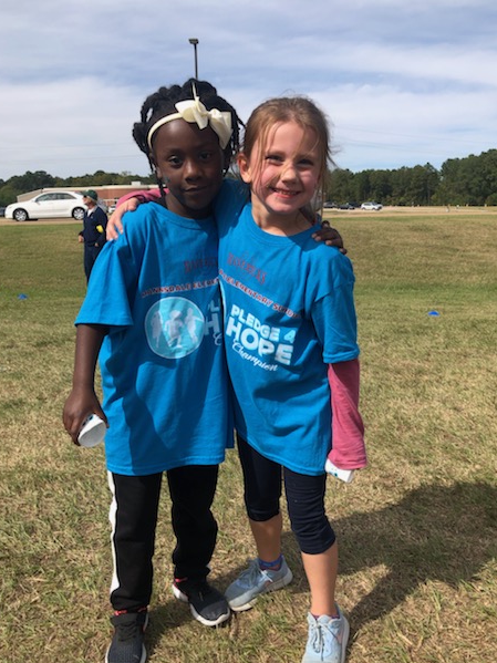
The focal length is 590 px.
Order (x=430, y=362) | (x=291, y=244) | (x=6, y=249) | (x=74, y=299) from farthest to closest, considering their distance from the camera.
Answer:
(x=6, y=249) > (x=74, y=299) > (x=430, y=362) > (x=291, y=244)

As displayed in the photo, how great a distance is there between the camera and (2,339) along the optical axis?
606 centimetres

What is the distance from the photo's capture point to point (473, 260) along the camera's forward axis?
47.7 ft

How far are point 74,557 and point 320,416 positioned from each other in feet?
4.29

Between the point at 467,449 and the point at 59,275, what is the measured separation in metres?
11.8

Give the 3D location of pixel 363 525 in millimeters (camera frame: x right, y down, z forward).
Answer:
(528, 888, 2678)

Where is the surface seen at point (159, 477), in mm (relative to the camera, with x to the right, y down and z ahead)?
(-291, 480, 1923)

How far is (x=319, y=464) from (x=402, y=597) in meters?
0.79

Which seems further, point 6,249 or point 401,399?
point 6,249

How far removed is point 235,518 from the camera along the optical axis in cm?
271

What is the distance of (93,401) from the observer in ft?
5.62

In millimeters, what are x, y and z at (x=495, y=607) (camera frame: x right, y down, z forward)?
(893, 997, 2108)

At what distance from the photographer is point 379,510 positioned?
278 centimetres

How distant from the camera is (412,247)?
15.9 m

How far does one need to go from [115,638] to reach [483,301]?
9.04 m

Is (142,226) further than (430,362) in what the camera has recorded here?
No

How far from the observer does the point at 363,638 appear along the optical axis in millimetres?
2011

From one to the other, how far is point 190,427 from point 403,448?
1.86 metres

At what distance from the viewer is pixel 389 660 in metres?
1.90

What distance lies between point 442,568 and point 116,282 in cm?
172

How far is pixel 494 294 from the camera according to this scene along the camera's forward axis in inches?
429

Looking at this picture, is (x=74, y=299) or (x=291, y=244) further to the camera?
(x=74, y=299)

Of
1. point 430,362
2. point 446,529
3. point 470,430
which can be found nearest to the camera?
point 446,529
